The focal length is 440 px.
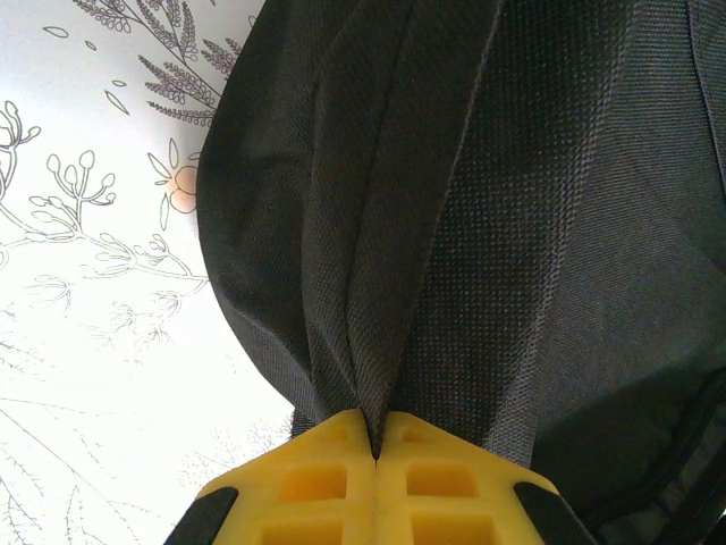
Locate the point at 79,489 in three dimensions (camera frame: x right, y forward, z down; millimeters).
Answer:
(-110, 168, 83)

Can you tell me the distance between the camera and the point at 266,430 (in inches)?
7.92

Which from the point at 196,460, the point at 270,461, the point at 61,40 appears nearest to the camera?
the point at 270,461

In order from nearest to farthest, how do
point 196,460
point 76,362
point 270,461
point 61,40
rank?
1. point 270,461
2. point 61,40
3. point 76,362
4. point 196,460

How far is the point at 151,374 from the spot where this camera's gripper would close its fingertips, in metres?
0.12

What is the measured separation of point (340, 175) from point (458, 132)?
0.088ft

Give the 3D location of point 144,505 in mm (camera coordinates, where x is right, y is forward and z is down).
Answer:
(-92, 182, 96)

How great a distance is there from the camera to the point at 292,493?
0.231ft

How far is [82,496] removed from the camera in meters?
0.17

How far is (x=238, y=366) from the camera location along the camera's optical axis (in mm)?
187

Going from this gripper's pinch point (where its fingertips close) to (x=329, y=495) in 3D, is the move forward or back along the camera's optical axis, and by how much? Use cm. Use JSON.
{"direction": "back", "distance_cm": 2.2}

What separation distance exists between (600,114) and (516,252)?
2.7cm

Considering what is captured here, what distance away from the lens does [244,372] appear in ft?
0.62

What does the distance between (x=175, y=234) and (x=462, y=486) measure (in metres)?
0.14

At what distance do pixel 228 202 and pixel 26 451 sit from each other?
115mm

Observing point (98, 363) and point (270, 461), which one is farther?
point (98, 363)

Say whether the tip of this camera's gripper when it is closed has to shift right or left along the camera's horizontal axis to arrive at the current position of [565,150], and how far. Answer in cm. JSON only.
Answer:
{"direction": "right", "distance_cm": 3.2}

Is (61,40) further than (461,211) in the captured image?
Yes

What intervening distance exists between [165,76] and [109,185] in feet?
0.14

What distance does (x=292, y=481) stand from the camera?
0.231 feet

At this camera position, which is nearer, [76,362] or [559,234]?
[559,234]

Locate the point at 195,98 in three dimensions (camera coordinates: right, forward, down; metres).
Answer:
(-0.061, 0.156, -0.062)

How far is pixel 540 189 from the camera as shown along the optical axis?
7.8cm

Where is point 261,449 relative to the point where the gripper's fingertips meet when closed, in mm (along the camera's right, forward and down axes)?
(-50, 108, 46)

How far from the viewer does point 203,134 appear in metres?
0.16

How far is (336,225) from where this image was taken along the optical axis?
0.09 m
